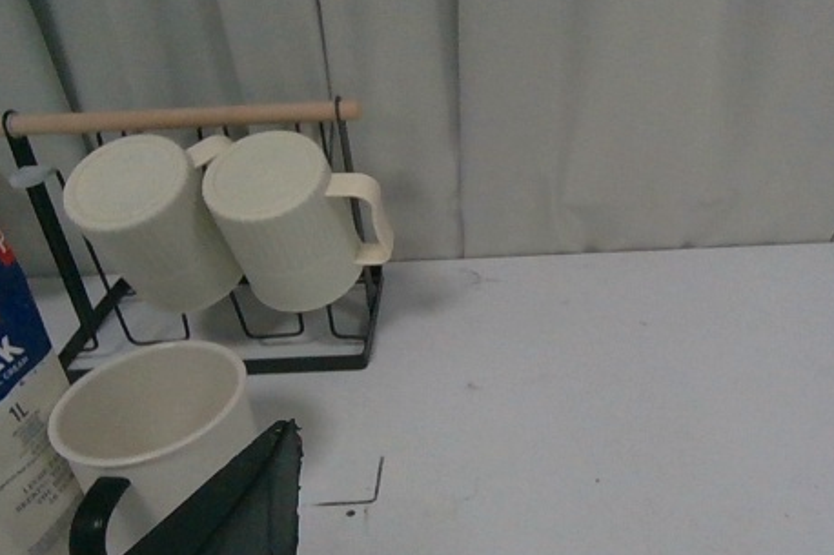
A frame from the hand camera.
Can the hand, opened 4 centimetres, get around the cup at (275, 197)? no
Quick one: depth of the cup at (275, 197)? It's 42.8 centimetres away.
